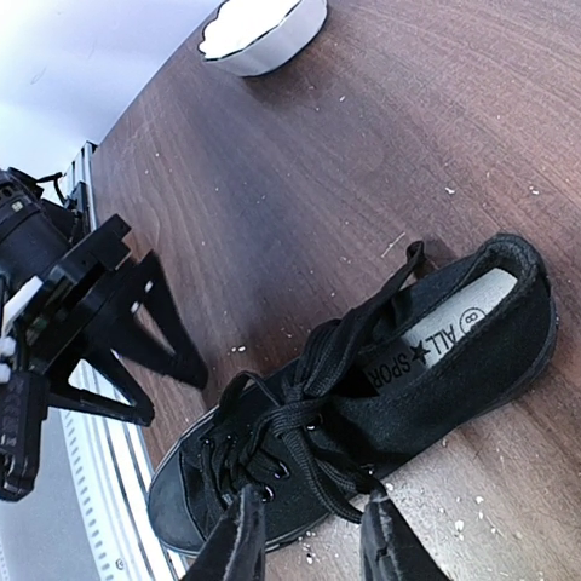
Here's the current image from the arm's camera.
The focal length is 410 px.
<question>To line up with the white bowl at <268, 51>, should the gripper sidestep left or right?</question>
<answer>left</answer>
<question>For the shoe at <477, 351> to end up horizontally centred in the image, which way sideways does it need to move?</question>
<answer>left</answer>
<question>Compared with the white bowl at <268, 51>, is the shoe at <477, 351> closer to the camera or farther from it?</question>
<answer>closer</answer>
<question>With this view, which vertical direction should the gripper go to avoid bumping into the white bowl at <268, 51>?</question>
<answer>down</answer>
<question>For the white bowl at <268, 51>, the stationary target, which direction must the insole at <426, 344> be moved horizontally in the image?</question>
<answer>left</answer>
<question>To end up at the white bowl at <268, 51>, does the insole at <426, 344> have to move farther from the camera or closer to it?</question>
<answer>farther</answer>
